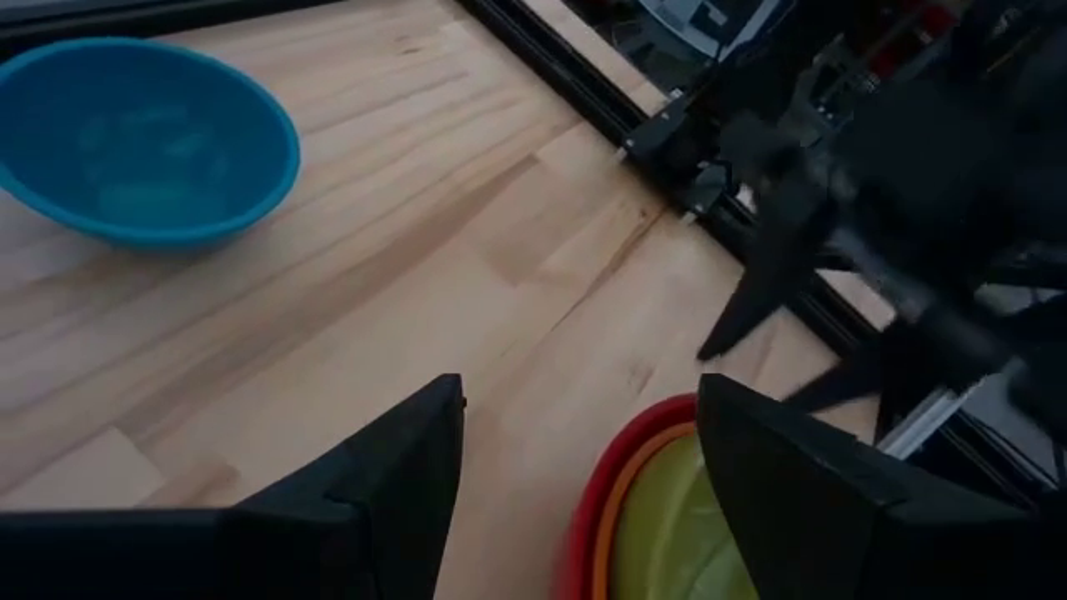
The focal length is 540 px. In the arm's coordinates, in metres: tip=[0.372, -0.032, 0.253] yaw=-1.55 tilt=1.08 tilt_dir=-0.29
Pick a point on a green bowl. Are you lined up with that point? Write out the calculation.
Green bowl: pixel (676, 557)
Spot straight below the gripper: (320, 592)
Offset right in the image ≈ 0.143 m
Offset up in the image ≈ 0.010 m
Image right, in the arm's axes = (cos(yaw), sin(yaw)) = (cos(-1.55), sin(-1.55)) = (0.021, -1.000)
Image up, in the arm's axes = (-sin(yaw), cos(yaw)) = (1.000, 0.021)
Move = offset right × image right + offset up × image up = 0.143 × (0.021, -1.000) + 0.010 × (1.000, 0.021) = (0.013, -0.143) m
New position = tip + move = (0.372, -0.032) + (0.013, -0.143) = (0.385, -0.175) m
Distance to move = √(0.013² + (-0.143)²) = 0.144 m
Lined up (within 0.02 m)? 0.144 ≥ 0.02, so no
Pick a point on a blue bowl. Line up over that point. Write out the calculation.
Blue bowl: pixel (150, 144)
Spot straight below the gripper: (320, 592)
Offset right in the image ≈ -0.173 m
Offset up in the image ≈ 0.245 m
Image right, in the arm's axes = (cos(yaw), sin(yaw)) = (cos(-1.55), sin(-1.55)) = (0.021, -1.000)
Image up, in the arm's axes = (-sin(yaw), cos(yaw)) = (1.000, 0.021)
Move = offset right × image right + offset up × image up = -0.173 × (0.021, -1.000) + 0.245 × (1.000, 0.021) = (0.241, 0.178) m
New position = tip + move = (0.372, -0.032) + (0.241, 0.178) = (0.613, 0.146) m
Distance to move = √(0.241² + 0.178²) = 0.300 m
Lined up before the move (within 0.02 m)? 0.300 ≥ 0.02, so no
